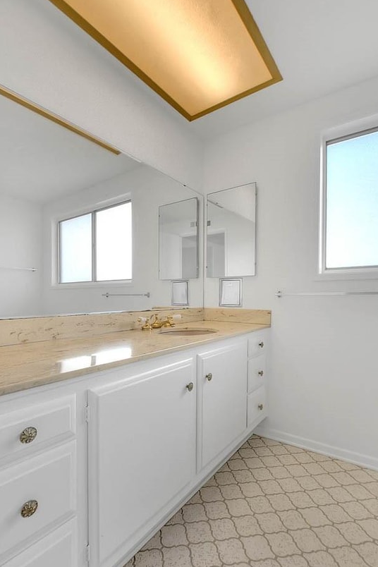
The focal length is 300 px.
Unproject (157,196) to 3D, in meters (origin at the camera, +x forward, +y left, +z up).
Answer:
(2.14, 0.22, 0.60)

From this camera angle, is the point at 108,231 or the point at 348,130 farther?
the point at 348,130

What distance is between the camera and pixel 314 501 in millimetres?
1504

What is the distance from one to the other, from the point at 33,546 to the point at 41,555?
0.04 meters

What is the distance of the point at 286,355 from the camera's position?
216 centimetres

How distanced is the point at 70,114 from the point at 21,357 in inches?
48.8

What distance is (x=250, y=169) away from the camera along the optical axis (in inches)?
94.6

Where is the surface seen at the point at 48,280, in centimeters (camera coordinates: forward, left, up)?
(142, 68, 1)

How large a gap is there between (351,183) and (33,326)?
84.4 inches

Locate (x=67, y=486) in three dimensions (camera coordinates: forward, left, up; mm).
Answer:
(801, 350, -585)

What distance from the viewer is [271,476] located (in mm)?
1714

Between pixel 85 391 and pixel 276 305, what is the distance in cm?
166

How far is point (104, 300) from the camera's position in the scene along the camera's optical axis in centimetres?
171

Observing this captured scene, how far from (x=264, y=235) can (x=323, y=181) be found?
52cm

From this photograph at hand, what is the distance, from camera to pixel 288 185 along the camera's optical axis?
87.6 inches

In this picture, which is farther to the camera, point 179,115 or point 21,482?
point 179,115

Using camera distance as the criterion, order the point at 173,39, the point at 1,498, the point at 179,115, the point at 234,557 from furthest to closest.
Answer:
the point at 179,115, the point at 173,39, the point at 234,557, the point at 1,498

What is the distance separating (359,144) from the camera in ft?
6.82

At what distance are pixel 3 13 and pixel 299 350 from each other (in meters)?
2.37

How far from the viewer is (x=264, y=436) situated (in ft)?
7.29

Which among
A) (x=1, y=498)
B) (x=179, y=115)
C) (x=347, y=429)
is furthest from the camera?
(x=179, y=115)

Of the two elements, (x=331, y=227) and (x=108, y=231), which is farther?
(x=331, y=227)

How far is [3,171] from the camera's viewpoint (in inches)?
49.9
